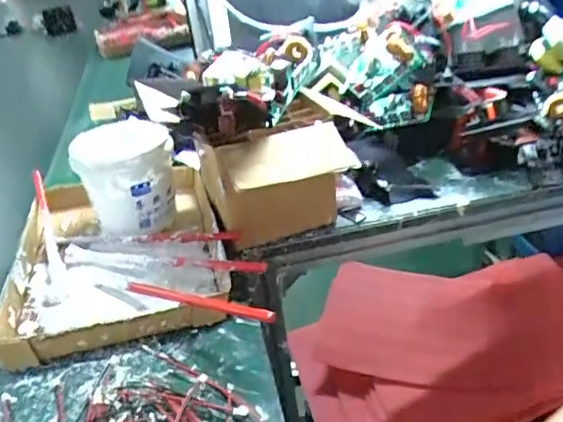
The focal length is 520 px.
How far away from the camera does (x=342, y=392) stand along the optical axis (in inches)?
38.28

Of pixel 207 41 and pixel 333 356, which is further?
pixel 207 41

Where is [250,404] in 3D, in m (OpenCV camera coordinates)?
(-0.027, 0.166, 0.443)

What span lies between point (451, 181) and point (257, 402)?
411 mm

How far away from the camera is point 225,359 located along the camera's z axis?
0.491m

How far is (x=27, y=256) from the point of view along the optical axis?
630mm

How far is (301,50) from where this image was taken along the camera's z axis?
30.44 inches

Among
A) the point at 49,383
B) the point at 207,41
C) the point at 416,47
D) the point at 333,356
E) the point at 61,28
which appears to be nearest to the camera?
the point at 49,383

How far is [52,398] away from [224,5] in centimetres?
88.7

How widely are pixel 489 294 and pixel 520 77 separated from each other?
1.706ft

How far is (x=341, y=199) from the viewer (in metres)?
0.675

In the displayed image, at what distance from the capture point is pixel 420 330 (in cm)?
107.8

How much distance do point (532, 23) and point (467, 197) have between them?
11.35 inches

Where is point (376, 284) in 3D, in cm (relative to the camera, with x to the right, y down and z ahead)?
(20.0, 15.5, 109.0)

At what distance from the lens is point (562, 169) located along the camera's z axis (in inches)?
26.06

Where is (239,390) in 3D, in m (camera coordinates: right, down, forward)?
(-0.037, 0.160, 0.460)

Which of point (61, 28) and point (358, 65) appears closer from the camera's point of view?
point (358, 65)

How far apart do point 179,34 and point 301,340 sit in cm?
137.9

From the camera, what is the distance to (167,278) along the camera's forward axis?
0.600m

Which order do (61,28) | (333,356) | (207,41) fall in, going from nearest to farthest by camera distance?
(333,356), (207,41), (61,28)

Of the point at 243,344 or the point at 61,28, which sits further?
the point at 61,28

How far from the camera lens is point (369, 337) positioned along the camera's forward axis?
103.2 cm

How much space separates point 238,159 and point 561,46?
47.3cm
